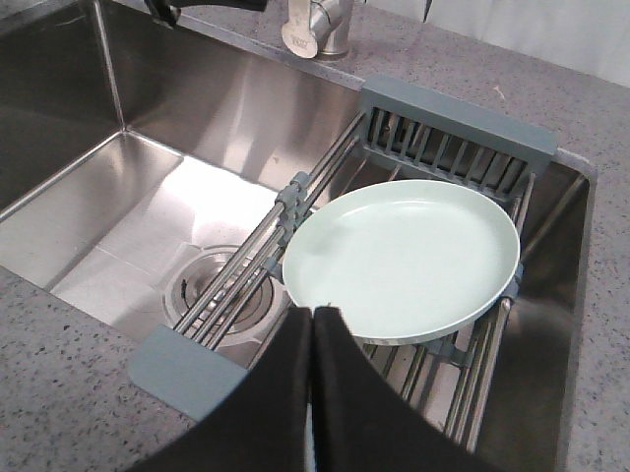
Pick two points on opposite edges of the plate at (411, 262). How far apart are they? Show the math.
Real size ≈ 17.5 cm
Endpoints: (283, 262), (517, 262)
Apparent size = 517 - 283 = 234 px
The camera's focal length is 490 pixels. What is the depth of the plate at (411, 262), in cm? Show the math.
Distance = focal length × real size / apparent size = 490 × 17.5 / 234 = 36.6 cm
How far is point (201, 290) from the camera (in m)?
0.553
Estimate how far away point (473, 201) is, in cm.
40.9
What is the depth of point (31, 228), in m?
0.579
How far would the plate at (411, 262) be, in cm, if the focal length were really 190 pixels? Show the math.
Distance = focal length × real size / apparent size = 190 × 17.5 / 234 = 14.2 cm
